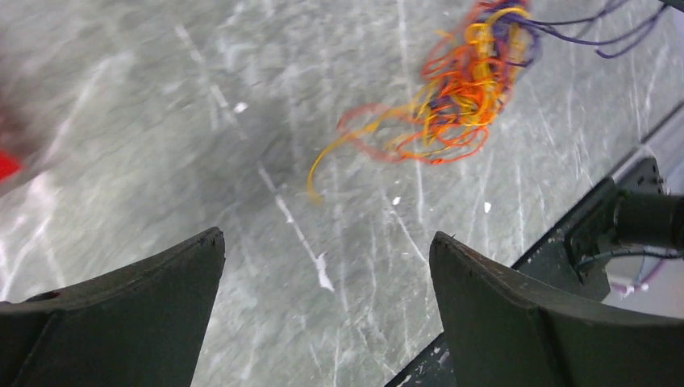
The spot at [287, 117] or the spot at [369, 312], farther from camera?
the spot at [369, 312]
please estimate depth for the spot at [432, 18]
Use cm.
29.9 centimetres
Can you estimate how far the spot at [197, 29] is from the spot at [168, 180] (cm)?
9.8 centimetres
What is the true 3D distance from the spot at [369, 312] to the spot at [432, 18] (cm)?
25.6 centimetres
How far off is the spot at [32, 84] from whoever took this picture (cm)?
18.7 centimetres
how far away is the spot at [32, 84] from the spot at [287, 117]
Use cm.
14.3 centimetres
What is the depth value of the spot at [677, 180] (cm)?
49.8 centimetres
